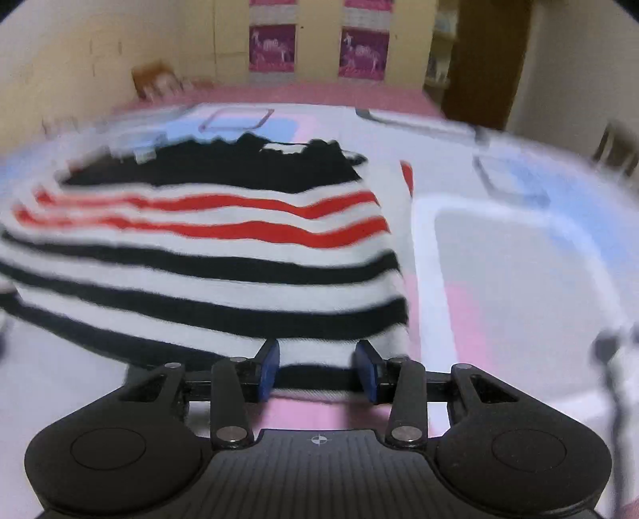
Estimate, in the real 3D scene, the distance from point x=137, y=230 to point x=298, y=203. Reply in plain English. Point x=137, y=230 and point x=298, y=203 sit about 0.146 metres from each other.
how far away is point x=374, y=361 from point x=108, y=120
Reply in plain English. The distance of point x=108, y=120 from point x=374, y=361 is about 0.722 metres.
Q: distance between point x=410, y=244 and point x=389, y=295? Reply in plain English. The Euclidean distance from point x=410, y=244 to point x=389, y=295 measures 0.066 metres.
Tell me the distance from the viewpoint to point x=410, y=244. Reply in plain English. Point x=410, y=244 sits 0.239 metres from the camera.
Which one's nearer, point x=64, y=236 or point x=108, y=120? Reply in plain English. Checking point x=64, y=236 against point x=108, y=120, the one with less depth is point x=64, y=236.
Find the distance between point x=389, y=295 and the camera. Reply in plain English. The distance from the camera to point x=389, y=295 comes out to 0.194 metres.
Say the depth of point x=374, y=361. Reply in plain English. The distance from the camera to point x=374, y=361 comes out to 0.103 metres.
Give the depth of point x=298, y=203 relative to the camera. Reply in plain English. From the viewpoint of this photo, point x=298, y=203 is 0.260 metres away.
